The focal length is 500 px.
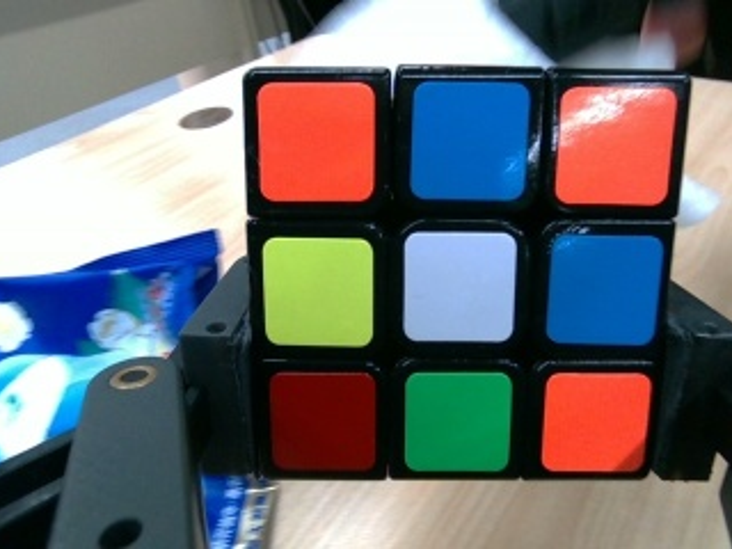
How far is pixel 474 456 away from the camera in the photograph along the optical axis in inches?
2.99

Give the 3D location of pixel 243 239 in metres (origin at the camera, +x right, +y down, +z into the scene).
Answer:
(-0.072, -0.021, 0.296)

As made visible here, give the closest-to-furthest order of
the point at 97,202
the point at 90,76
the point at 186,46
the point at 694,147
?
the point at 694,147 < the point at 97,202 < the point at 90,76 < the point at 186,46

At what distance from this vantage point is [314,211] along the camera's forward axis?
72 millimetres

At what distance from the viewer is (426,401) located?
0.246 feet

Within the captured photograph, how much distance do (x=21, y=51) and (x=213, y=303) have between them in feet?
5.50

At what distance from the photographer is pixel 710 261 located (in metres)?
0.24

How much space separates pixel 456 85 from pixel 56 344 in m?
0.21

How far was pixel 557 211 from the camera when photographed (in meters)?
0.07

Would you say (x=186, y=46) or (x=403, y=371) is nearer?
(x=403, y=371)

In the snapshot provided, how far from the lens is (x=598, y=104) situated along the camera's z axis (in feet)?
0.22

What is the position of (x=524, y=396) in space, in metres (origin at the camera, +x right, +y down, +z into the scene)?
(0.024, 0.018, 0.074)

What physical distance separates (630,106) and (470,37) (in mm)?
67

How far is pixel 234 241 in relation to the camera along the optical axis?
296 mm

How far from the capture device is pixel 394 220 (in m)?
0.07

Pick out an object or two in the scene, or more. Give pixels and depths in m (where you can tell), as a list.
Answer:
- wipe (438,28)
- blue wipes pack (72,332): 0.207 m
- scrambled colour cube (465,268): 0.071 m

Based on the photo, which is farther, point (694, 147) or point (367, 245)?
point (694, 147)
